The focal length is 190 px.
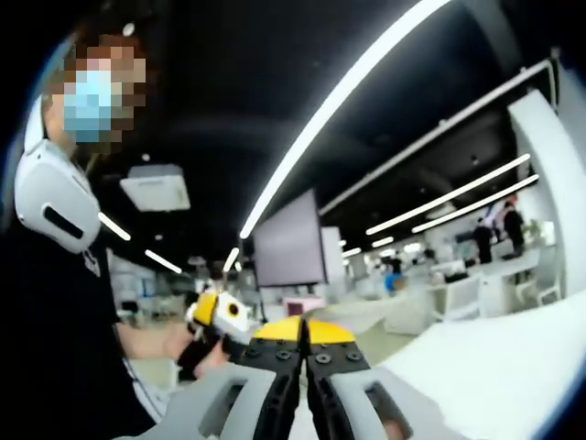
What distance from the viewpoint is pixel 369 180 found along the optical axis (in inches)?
123.10

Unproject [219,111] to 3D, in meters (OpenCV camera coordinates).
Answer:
(-0.942, -1.312, 1.704)

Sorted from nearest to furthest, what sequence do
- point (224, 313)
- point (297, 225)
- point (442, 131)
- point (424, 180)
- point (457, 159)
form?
point (224, 313), point (297, 225), point (442, 131), point (457, 159), point (424, 180)

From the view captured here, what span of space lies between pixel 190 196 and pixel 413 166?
402.5 centimetres

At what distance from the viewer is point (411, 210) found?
471.7 cm

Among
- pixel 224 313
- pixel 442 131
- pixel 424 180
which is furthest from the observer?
pixel 424 180

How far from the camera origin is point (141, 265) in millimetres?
4269

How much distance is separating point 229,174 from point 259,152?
2.041 feet

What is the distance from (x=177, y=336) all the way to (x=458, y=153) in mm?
4220

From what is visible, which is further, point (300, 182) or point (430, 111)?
point (300, 182)

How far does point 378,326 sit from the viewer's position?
10.675 ft

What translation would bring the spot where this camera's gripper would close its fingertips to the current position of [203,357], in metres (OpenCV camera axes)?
(-0.150, 0.119, 0.072)

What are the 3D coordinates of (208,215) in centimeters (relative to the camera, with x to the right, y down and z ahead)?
(-196.2, -29.4, 361.6)

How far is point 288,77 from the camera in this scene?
60.90 inches

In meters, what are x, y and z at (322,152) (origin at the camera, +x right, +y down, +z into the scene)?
(0.268, -1.156, 2.732)

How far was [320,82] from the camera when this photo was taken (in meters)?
1.661

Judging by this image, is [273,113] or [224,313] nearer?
[224,313]

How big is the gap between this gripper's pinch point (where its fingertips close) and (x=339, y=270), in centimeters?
454.2

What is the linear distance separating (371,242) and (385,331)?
10.263ft

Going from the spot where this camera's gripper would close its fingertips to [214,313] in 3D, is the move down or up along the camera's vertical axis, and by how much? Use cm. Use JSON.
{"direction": "down", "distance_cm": 6.9}

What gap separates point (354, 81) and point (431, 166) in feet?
9.167

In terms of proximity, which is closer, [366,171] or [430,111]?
[430,111]

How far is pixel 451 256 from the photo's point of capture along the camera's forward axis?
4.025 meters

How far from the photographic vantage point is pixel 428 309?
80.83 inches

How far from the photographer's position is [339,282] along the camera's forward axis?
421.3 centimetres

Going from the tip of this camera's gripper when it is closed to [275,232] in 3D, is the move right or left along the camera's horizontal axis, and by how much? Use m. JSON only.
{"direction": "left", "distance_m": 0.158}

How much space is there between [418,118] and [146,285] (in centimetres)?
721.8
